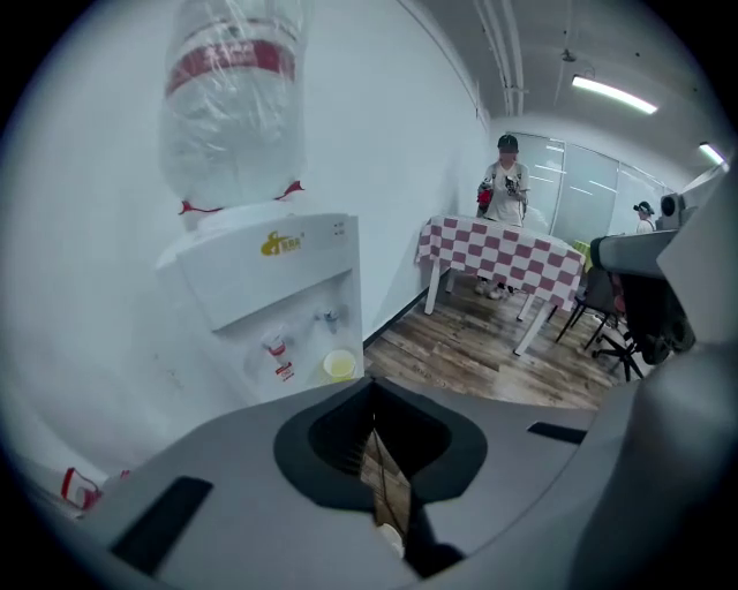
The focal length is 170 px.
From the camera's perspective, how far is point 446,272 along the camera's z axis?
1.90 m

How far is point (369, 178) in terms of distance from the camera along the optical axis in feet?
2.00

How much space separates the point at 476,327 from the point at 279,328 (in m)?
1.37

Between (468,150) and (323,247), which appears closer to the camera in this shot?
(323,247)

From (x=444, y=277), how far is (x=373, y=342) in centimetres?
123.2

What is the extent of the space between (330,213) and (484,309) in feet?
5.32

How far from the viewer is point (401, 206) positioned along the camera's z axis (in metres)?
0.83

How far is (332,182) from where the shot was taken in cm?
50.6

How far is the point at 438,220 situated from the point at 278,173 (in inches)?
38.45

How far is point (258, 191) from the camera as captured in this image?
0.22 metres

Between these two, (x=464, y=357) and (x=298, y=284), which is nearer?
(x=298, y=284)

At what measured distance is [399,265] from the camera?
3.372 ft

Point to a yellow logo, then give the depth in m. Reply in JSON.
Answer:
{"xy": [280, 242], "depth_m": 0.200}

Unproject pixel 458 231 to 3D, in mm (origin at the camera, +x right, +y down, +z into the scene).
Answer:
(517, -377, 927)

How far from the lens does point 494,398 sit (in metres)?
0.75

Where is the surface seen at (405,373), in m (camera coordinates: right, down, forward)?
(0.194, 0.440, 0.909)

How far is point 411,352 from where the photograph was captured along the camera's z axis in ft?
3.41

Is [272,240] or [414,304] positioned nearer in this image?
[272,240]
